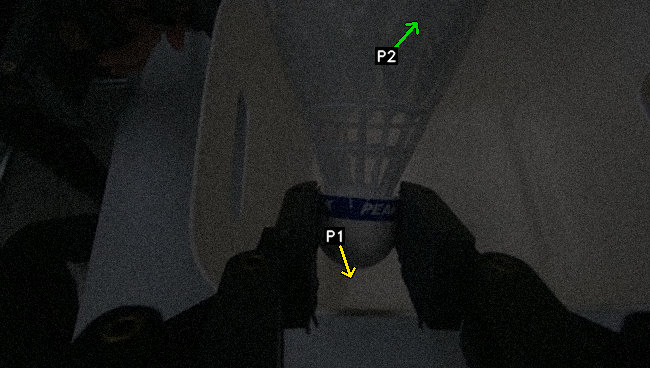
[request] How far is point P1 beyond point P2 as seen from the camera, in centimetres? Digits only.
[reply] 19.9
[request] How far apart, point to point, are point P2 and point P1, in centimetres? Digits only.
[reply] 22.4
